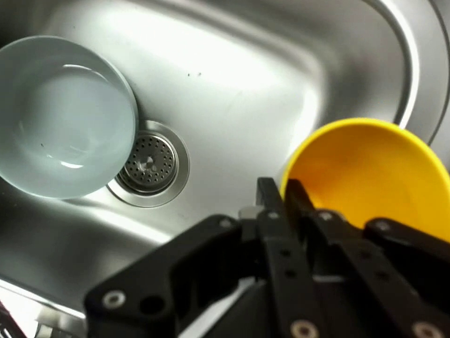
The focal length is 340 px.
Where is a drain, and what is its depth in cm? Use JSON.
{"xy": [148, 172], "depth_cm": 44.3}
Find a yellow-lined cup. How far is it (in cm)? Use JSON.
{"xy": [371, 172], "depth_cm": 18.9}
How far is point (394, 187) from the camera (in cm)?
18.3
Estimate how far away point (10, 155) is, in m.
0.404
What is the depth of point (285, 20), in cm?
36.8
